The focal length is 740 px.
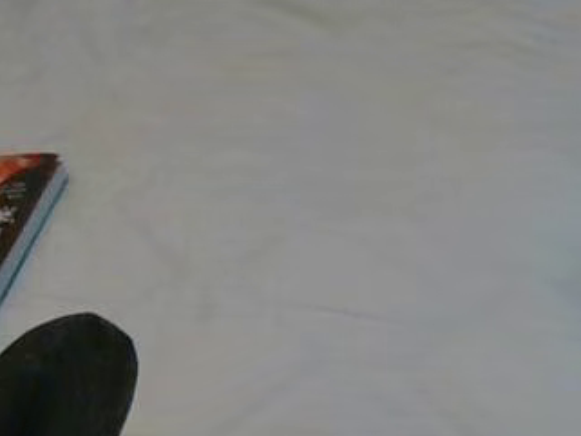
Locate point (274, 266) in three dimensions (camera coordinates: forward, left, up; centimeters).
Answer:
(40.8, 0.9, -2.8)

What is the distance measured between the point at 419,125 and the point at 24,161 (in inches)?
10.48

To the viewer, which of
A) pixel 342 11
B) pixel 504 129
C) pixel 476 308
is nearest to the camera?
pixel 476 308

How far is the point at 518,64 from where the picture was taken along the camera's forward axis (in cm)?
55.4

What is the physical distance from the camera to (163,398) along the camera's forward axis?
346 mm

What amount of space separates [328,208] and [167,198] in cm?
10.7

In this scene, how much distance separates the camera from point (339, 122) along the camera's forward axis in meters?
0.520

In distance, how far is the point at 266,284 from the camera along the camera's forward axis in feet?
1.301

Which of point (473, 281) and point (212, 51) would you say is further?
point (212, 51)

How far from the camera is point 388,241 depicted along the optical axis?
411 mm

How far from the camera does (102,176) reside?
0.506m

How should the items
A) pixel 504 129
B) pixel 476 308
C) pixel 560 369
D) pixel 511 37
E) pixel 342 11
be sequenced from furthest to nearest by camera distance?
1. pixel 342 11
2. pixel 511 37
3. pixel 504 129
4. pixel 476 308
5. pixel 560 369

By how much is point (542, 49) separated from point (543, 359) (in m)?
0.311

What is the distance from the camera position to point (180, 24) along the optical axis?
0.702 m

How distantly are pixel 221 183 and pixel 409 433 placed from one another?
225 mm

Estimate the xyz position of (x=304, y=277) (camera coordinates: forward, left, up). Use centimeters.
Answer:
(39.7, -0.7, -3.4)

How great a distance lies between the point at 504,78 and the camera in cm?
54.0

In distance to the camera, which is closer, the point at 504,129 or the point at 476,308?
the point at 476,308

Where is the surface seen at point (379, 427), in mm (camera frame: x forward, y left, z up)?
(317, -39, -94)

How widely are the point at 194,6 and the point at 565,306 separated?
504mm

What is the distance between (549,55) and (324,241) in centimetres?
25.9

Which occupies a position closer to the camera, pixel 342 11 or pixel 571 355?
pixel 571 355

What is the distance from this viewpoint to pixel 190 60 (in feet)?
2.081
